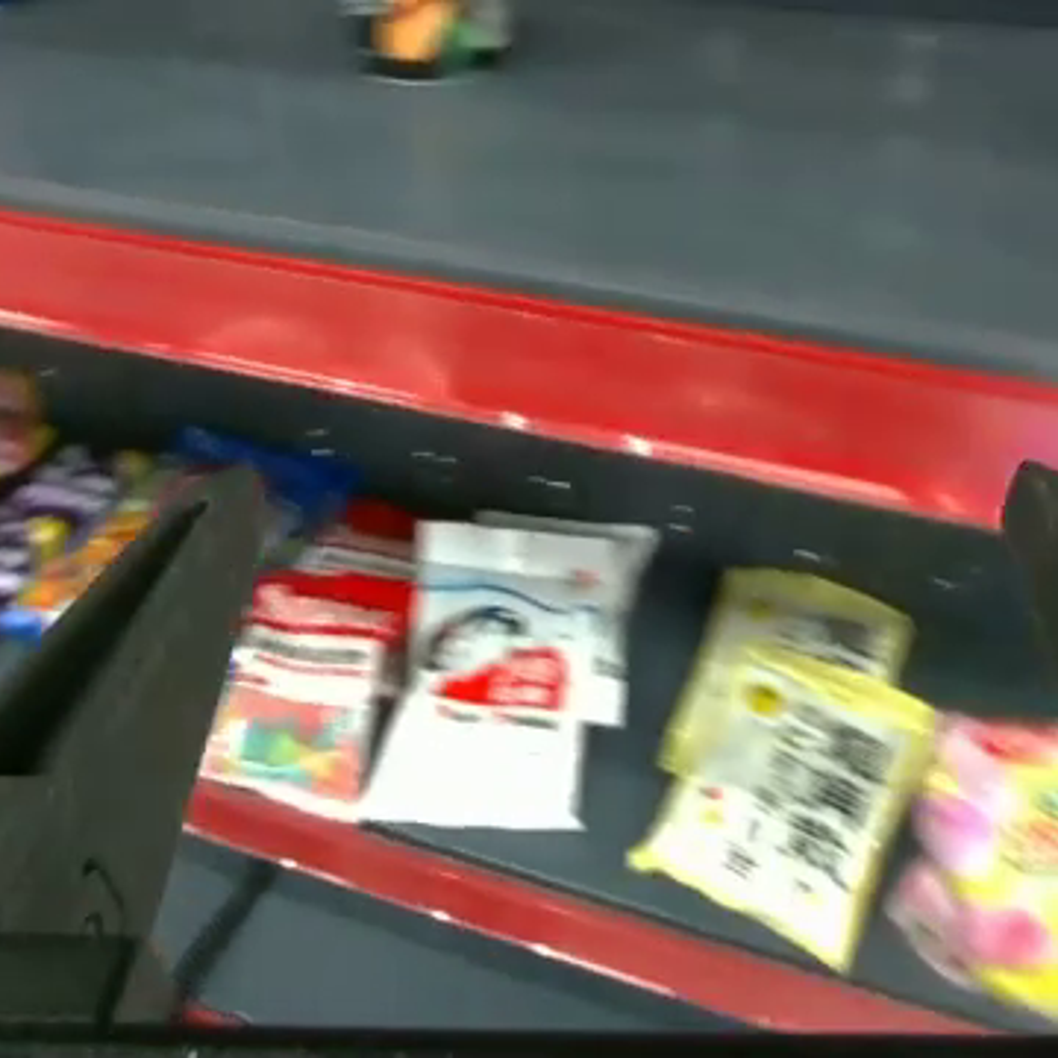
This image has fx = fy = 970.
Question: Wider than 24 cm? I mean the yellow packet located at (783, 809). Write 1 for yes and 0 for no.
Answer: 0

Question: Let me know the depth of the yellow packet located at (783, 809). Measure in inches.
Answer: 23.4 in

